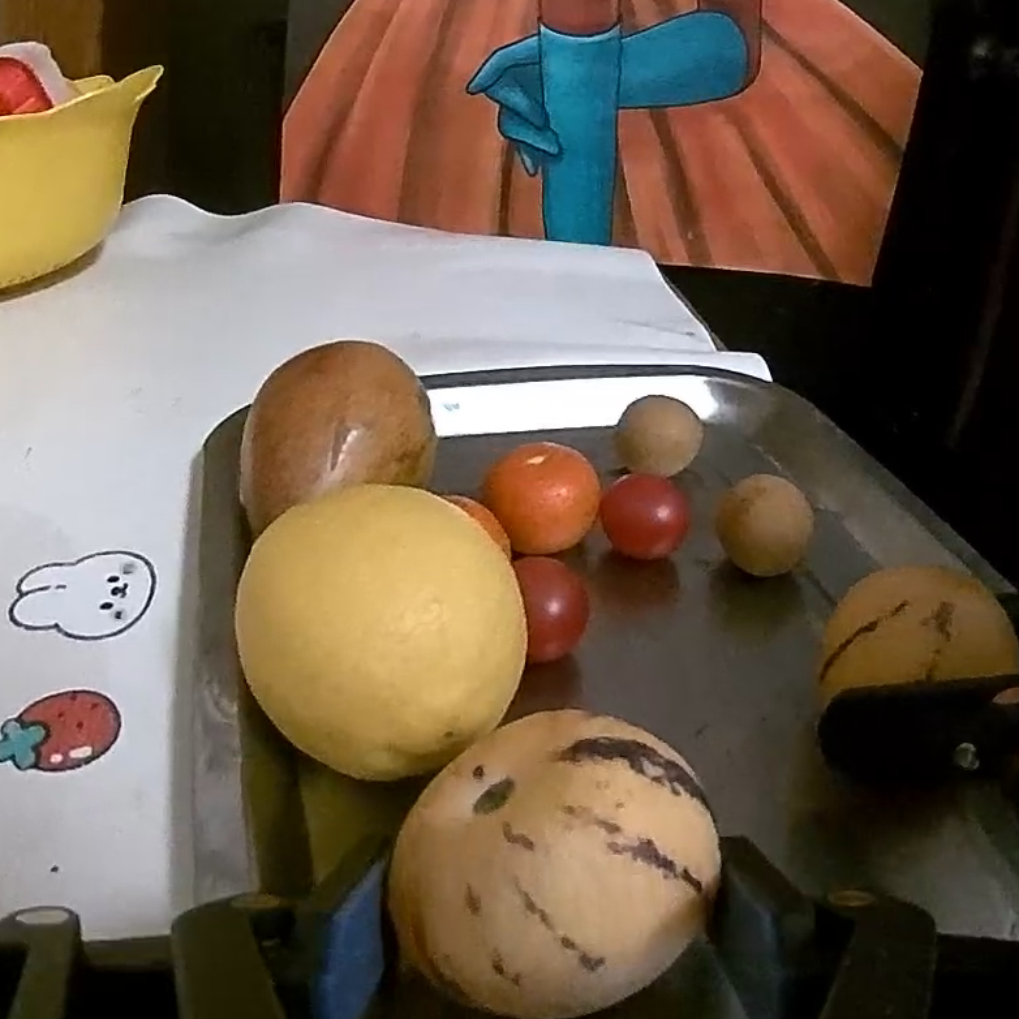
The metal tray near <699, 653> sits 9.3 inches from the camera.
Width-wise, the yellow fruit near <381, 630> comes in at 2.1 inches.
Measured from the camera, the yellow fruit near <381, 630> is 6.6 inches away.
